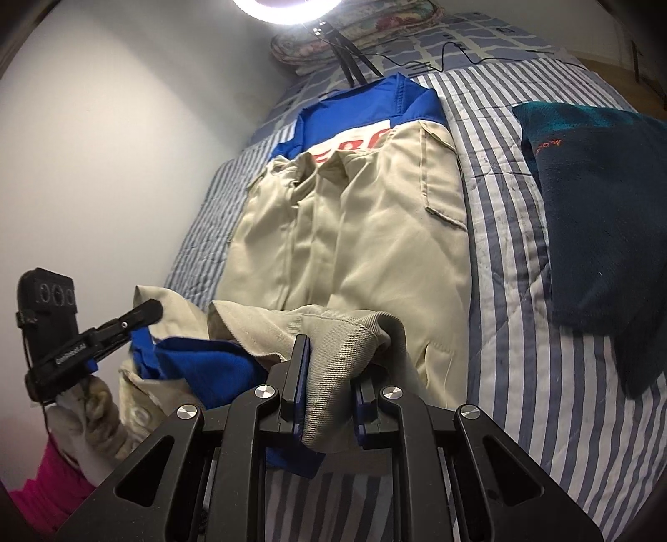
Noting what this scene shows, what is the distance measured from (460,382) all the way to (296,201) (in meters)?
0.260

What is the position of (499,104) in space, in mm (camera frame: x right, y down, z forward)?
(247, -248, 244)

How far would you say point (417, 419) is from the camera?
0.062 meters

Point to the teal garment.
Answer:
[600,217]

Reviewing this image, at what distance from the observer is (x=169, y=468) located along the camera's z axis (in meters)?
0.040

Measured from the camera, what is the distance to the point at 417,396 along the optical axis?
0.072 m

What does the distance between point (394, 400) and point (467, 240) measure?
0.169 metres

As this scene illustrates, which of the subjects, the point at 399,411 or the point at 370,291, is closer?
the point at 399,411

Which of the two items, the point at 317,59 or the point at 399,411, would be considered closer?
the point at 399,411

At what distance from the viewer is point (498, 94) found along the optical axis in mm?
251

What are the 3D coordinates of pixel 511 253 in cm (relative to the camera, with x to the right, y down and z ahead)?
(15.4, -1.9, 17.4)

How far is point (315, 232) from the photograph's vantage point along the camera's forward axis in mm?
281

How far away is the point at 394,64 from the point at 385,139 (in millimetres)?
440

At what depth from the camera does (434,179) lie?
22.8 centimetres

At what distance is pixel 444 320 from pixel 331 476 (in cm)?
16.5

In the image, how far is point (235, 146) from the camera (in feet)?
2.270

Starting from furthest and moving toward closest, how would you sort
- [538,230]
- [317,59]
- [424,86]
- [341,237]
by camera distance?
1. [317,59]
2. [424,86]
3. [341,237]
4. [538,230]

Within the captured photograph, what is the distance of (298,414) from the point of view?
0.070 metres
